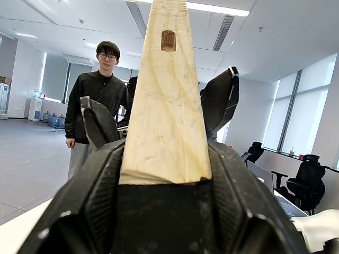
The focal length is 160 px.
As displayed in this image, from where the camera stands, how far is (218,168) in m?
0.07

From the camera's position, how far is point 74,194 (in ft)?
0.18

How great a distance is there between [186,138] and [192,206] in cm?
2.9

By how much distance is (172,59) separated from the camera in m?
0.10

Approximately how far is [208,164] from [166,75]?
2.17 inches

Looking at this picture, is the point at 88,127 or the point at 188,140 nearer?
the point at 188,140

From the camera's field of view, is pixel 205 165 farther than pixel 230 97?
No

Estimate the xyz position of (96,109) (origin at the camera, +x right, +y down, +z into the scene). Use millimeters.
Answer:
(-54, -19, 119)

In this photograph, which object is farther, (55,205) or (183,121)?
(183,121)

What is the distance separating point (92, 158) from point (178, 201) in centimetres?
4.0

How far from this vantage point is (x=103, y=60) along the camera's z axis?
1151 mm

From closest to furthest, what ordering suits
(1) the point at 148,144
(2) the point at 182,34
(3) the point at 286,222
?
(3) the point at 286,222, (1) the point at 148,144, (2) the point at 182,34

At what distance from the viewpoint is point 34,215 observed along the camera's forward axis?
51.3 cm

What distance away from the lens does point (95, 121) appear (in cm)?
11.4

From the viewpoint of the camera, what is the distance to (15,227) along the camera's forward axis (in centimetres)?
45.1

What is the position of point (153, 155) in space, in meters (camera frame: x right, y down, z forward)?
(-0.007, 0.009, 0.070)

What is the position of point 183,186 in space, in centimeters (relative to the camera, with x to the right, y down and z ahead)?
(0.6, 2.2, 6.9)

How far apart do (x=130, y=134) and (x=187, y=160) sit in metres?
0.03

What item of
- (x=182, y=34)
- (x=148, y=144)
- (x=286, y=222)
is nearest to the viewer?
(x=286, y=222)

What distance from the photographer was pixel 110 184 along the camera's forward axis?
6.3 centimetres

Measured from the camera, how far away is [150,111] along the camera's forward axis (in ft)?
0.27

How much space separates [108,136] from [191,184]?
80mm
